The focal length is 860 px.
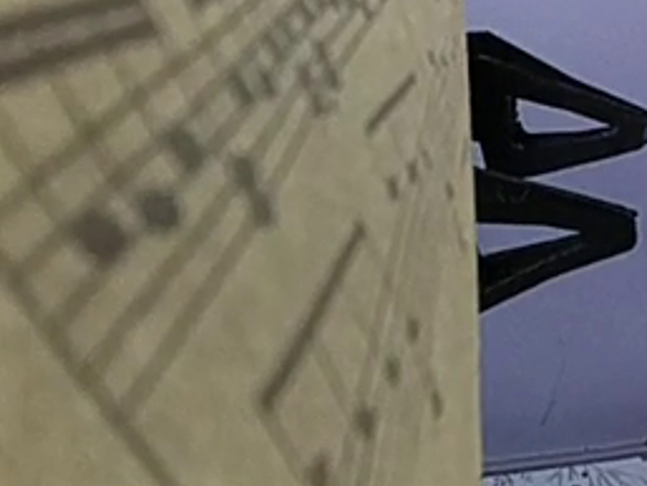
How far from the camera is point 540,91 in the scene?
31.5 centimetres

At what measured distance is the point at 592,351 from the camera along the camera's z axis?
92.6 cm

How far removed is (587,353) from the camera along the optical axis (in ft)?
3.04

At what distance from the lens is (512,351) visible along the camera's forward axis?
92.0 centimetres

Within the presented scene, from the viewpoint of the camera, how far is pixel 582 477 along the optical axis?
0.89 metres

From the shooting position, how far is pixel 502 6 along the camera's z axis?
0.74m

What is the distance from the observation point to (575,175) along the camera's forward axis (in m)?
0.82
